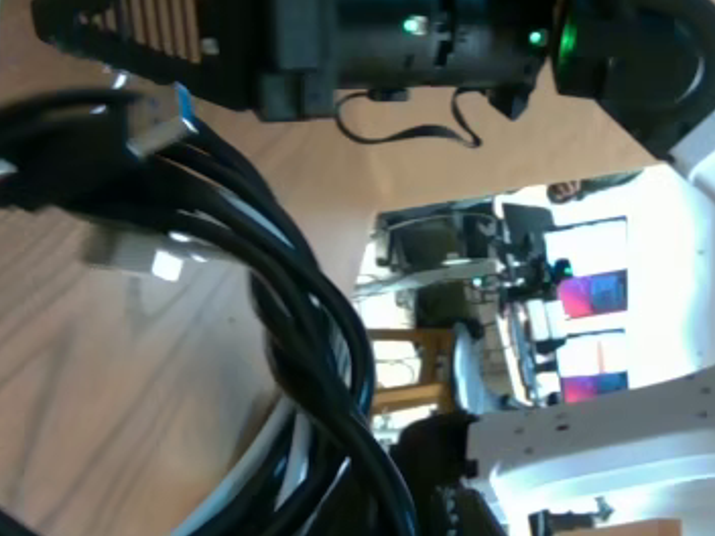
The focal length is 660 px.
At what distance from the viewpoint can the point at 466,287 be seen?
2962mm

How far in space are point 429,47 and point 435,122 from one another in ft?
2.150

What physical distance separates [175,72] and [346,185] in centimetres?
58.6

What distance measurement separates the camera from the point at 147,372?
0.397 m

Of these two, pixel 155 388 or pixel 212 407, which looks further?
pixel 212 407

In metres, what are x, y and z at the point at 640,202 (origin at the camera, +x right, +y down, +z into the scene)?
(1.340, -0.312, 3.017)

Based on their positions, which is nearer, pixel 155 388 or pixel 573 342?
pixel 155 388

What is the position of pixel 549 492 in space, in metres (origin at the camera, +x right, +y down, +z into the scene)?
(0.123, 0.144, 0.407)

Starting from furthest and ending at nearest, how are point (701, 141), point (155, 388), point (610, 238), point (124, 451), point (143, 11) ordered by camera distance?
point (610, 238) → point (155, 388) → point (124, 451) → point (701, 141) → point (143, 11)

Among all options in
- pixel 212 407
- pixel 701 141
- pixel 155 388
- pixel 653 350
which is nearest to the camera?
pixel 701 141

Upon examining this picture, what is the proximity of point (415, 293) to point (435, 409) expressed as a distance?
1092 mm

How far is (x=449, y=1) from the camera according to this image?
26.1cm

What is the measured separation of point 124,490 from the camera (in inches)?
14.25

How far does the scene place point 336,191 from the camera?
31.08 inches

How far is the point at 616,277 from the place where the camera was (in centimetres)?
305.5

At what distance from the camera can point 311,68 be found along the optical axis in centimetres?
24.0

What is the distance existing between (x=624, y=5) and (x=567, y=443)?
0.863ft

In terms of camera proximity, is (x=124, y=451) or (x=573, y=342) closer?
(x=124, y=451)

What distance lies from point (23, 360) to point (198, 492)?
161 mm

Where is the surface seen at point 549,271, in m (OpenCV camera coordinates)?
(0.838, 0.014, 2.811)

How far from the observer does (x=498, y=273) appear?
9.178 ft

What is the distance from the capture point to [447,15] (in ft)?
0.858

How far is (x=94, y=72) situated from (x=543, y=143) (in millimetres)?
652
